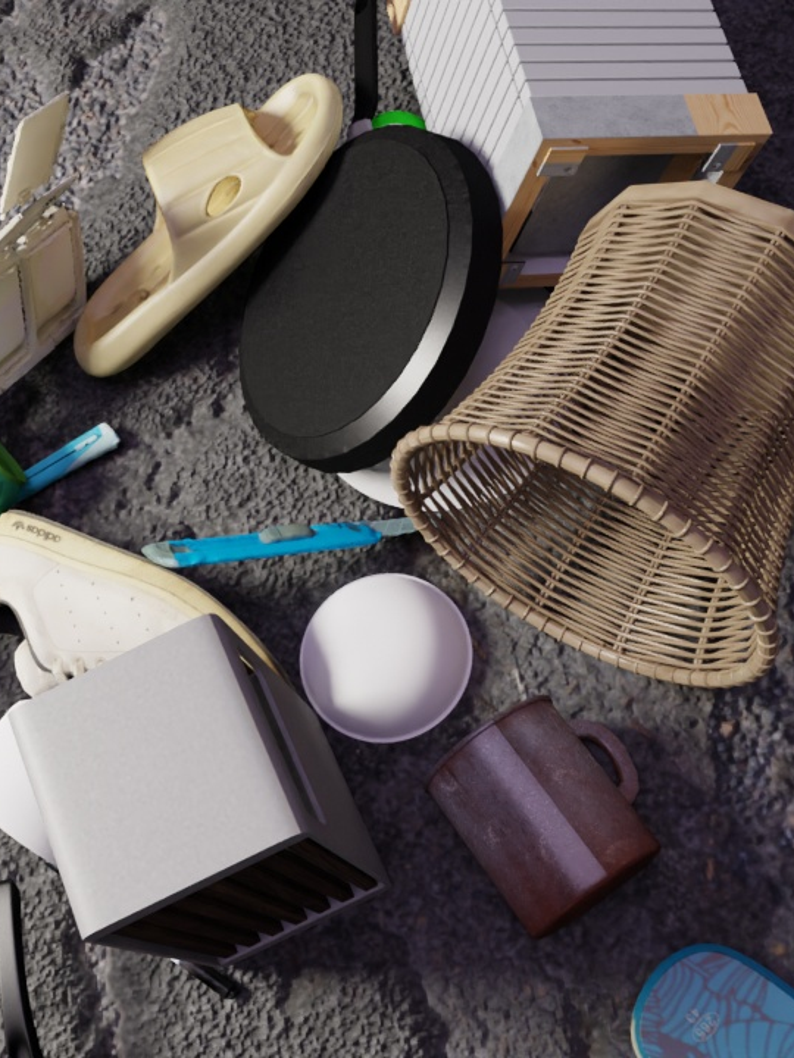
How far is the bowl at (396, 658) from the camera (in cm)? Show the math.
Edge pixels: (298, 658), (473, 658)
Real size parallel to the image plane: about 10.8 cm
Apparent size = 473 - 298 = 175 px
Focal length: about 1350 px
Depth = focal length * real size / apparent size = 1350 * 10.8 / 175 = 83.3 cm
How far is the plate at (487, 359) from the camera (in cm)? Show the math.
Edge pixels: (546, 292), (365, 496)
Real size parallel to the image plane: about 18.2 cm
Apparent size = sqrt((546 - 365)^2 + (496 - 292)^2) = 273 px
Depth = focal length * real size / apparent size = 1350 * 18.2 / 273 = 90.0 cm
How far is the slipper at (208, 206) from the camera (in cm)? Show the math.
Edge pixels: (337, 86), (73, 350)
Real size parallel to the image plane: about 25.3 cm
Apparent size = sqrt((337 - 73)^2 + (350 - 86)^2) = 373 px
Depth = focal length * real size / apparent size = 1350 * 25.3 / 373 = 91.6 cm
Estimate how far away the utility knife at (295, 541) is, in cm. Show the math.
Edge pixels: (144, 556), (414, 526)
Real size parallel to the image plane: about 17.0 cm
Apparent size = sqrt((414 - 144)^2 + (556 - 526)^2) = 272 px
Depth = focal length * real size / apparent size = 1350 * 17.0 / 272 = 84.4 cm
